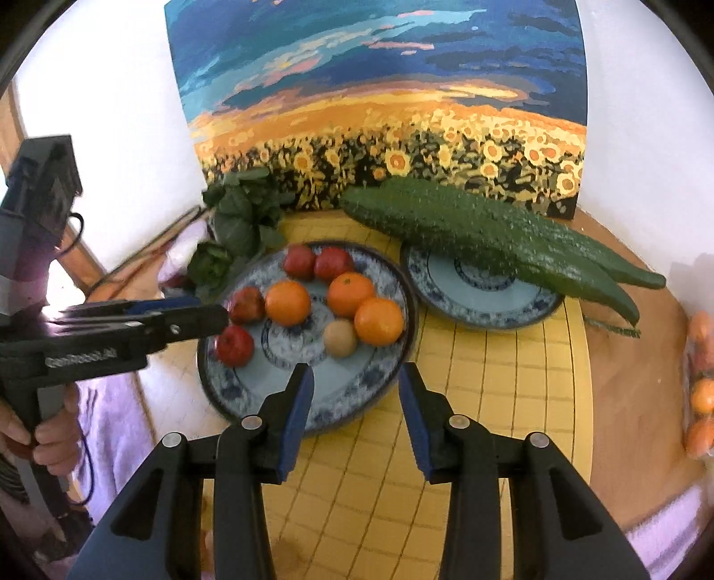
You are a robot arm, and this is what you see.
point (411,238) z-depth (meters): 0.21
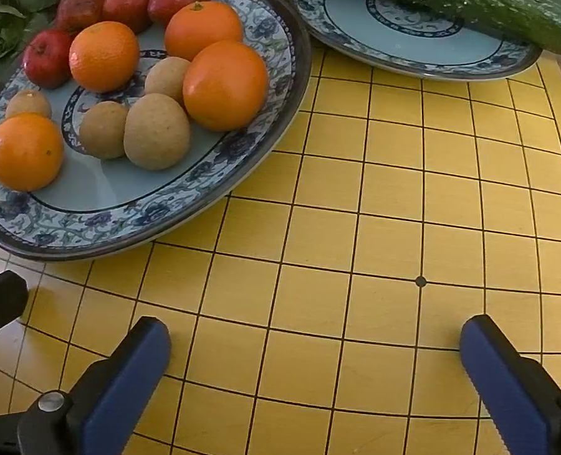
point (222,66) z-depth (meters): 0.12
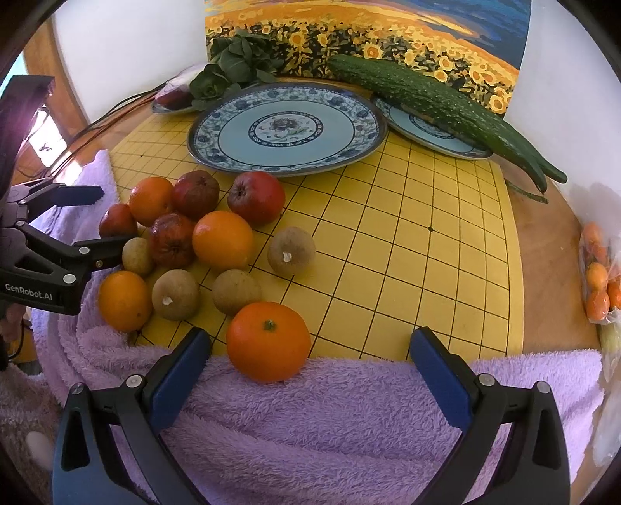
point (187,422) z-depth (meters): 0.07
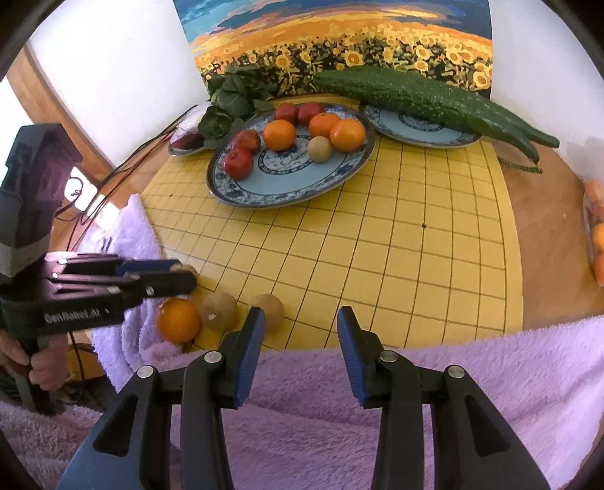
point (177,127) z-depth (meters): 0.27
